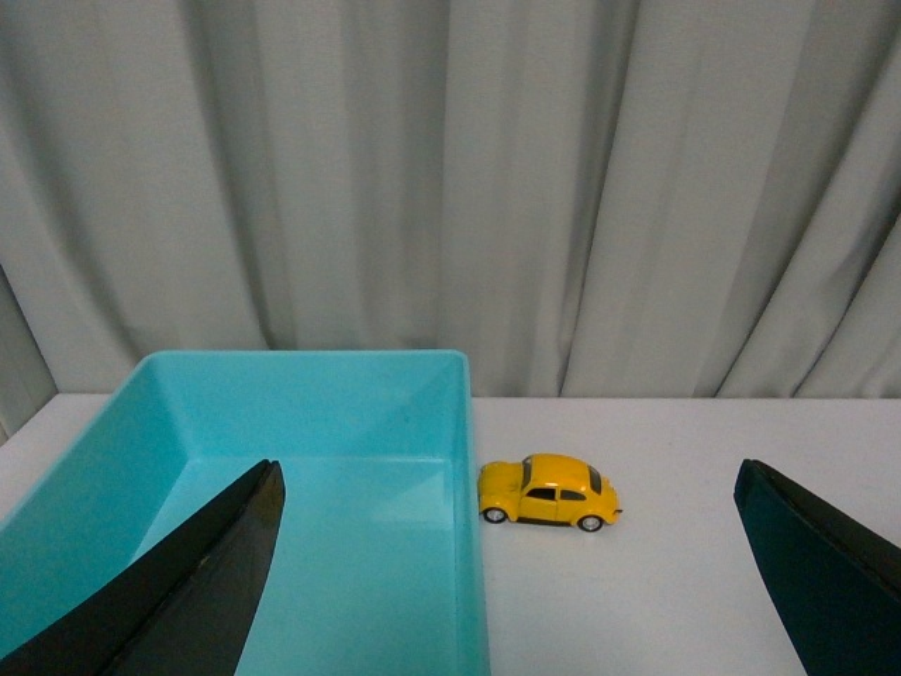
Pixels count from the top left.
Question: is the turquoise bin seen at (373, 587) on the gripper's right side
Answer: No.

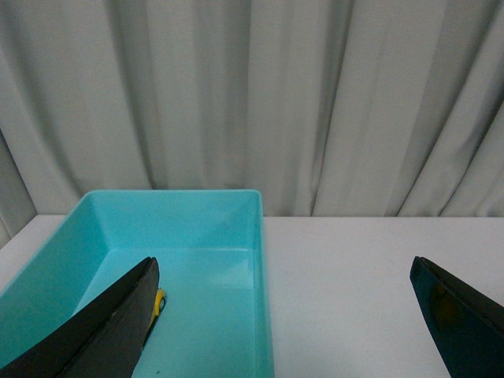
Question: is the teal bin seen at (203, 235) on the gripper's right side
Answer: No.

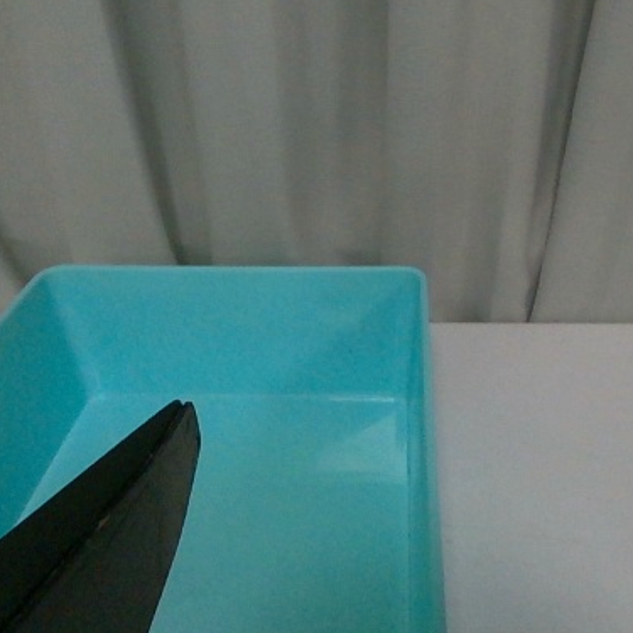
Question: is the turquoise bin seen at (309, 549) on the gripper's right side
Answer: No.

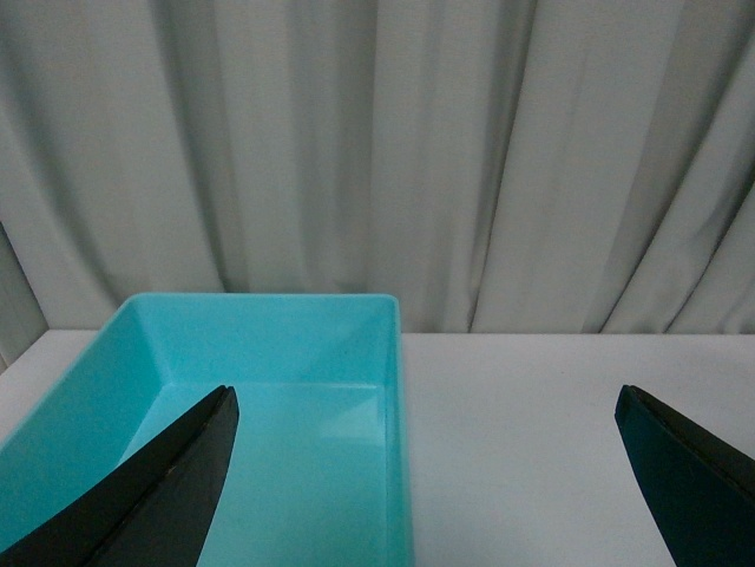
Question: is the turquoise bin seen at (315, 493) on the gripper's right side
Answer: No.

